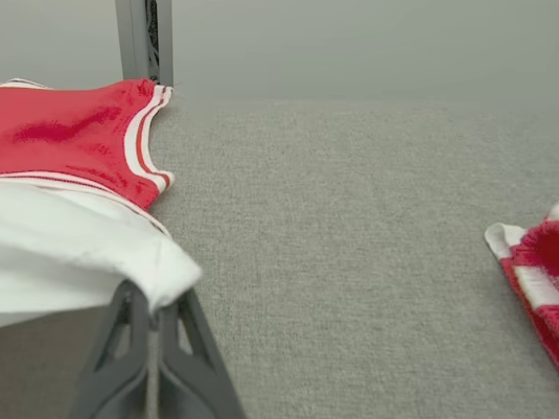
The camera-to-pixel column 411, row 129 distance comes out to 14.7 in.
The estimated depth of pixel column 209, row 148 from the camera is 12.7 in.
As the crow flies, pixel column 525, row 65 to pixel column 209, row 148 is 19.6 in.
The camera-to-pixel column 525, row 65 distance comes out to 26.7 in.
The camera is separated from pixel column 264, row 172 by 11.9 in.
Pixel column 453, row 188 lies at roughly 12.2 in from the camera.
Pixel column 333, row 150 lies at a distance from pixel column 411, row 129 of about 2.7 in.
